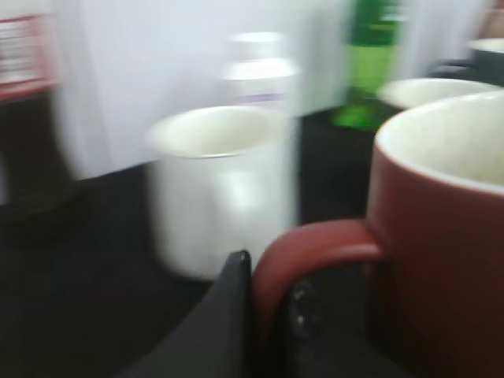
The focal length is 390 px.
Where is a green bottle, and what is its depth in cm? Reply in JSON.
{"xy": [379, 17], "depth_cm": 37.8}
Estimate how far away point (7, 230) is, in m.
0.299
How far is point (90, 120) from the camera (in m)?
0.363
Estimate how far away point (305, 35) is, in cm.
45.6
